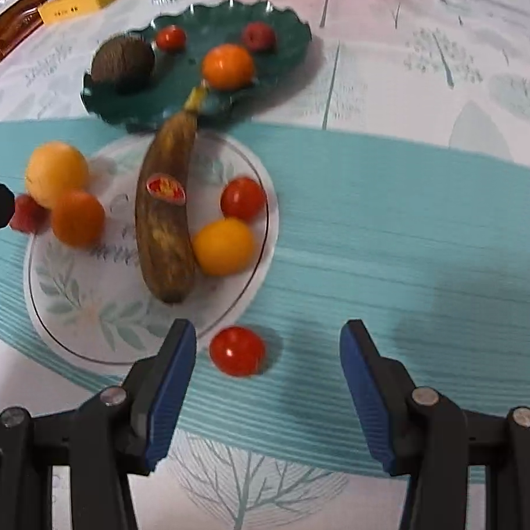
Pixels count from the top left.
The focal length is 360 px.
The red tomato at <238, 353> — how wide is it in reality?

27 mm

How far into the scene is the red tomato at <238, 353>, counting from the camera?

165 mm

